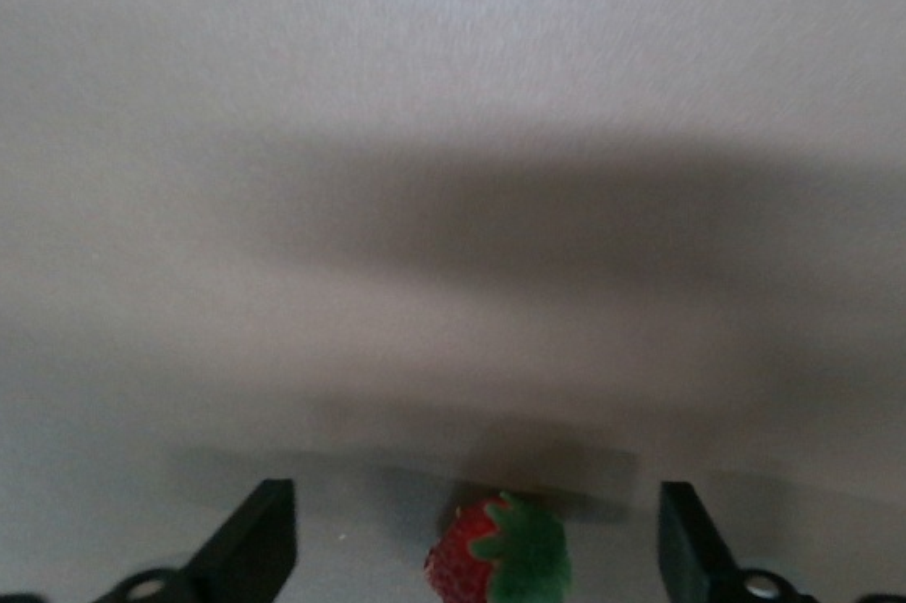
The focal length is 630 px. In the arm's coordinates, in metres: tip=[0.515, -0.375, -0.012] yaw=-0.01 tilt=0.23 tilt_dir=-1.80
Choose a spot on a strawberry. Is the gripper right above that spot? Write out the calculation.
Strawberry: at (499, 569)
Spot straight below the gripper: (478, 495)
Error right in the image ~ 0.007 m
Error up in the image ~ 0.002 m
Image right, in the arm's axes = (cos(yaw), sin(yaw)) = (cos(-0.01), sin(-0.01)) = (1.000, -0.010)
Image up, in the arm's axes = (-sin(yaw), cos(yaw)) = (0.010, 1.000)
Move = error right * image right + error up * image up = 0.007 * (1.000, -0.010) + 0.002 * (0.010, 1.000) = (0.007, 0.002) m
Target = tip + move = (0.515, -0.375) + (0.007, 0.002) = (0.522, -0.373) m
Distance to move = sqrt(0.007**2 + 0.002**2) = 0.007 m
Lined up (within 0.02 m)? 0.007 < 0.02, so yes
